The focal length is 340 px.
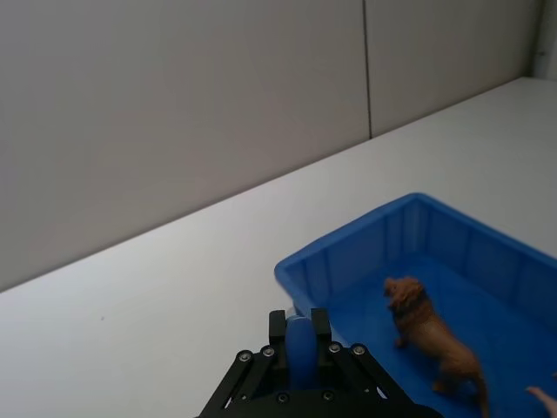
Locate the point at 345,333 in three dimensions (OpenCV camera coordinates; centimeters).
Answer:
(5.8, 11.6, 30.6)

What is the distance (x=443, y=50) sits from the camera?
62.5cm

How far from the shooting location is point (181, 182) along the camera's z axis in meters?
0.504

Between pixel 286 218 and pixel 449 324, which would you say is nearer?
pixel 449 324

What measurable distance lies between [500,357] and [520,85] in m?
0.682

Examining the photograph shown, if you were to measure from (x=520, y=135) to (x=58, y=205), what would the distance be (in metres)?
0.696

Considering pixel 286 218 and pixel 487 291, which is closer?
pixel 487 291

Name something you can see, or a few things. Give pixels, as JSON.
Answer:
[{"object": "blue doll", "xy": [298, 348]}]

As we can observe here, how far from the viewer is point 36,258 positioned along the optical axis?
0.449 m

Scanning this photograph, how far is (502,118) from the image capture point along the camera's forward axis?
615 mm

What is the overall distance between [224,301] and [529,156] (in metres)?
0.479

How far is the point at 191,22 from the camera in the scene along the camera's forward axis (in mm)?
422

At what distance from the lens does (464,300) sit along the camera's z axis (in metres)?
0.311

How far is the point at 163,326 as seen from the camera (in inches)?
13.91

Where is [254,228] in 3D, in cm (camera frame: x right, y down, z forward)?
(-3.4, 3.3, 46.2)

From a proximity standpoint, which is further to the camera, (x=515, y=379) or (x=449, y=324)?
(x=449, y=324)

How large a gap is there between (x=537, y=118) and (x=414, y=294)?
53.7 centimetres

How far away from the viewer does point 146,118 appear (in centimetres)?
44.5
